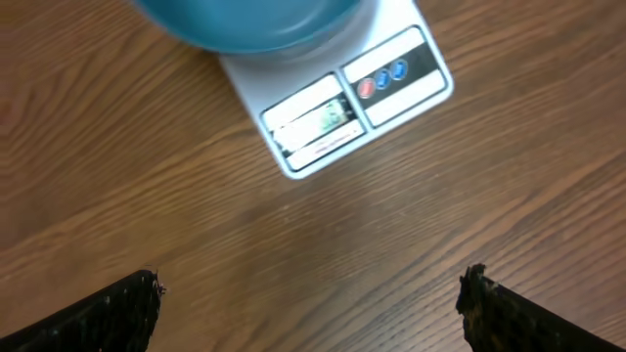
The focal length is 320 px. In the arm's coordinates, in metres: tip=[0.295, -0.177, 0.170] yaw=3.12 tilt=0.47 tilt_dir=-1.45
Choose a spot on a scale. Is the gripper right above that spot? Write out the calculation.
Scale: pixel (329, 98)
Where the gripper would land: (328, 218)
Gap right in the image ≈ 0.000 m
Gap up in the image ≈ 0.097 m
Image right, in the arm's axes = (cos(yaw), sin(yaw)) = (cos(3.12), sin(3.12)) = (-1.000, 0.022)
Image up, in the arm's axes = (-sin(yaw), cos(yaw)) = (-0.022, -1.000)
Move = gap right * image right + gap up * image up = 0.000 * (-1.000, 0.022) + 0.097 * (-0.022, -1.000) = (-0.002, -0.097) m
Target = tip + move = (0.295, -0.177) + (-0.002, -0.097) = (0.293, -0.274) m
Distance to move = sqrt((-0.002)^2 + (-0.097)^2) = 0.097 m
Lined up (within 0.02 m)? 0.097 >= 0.02, so no
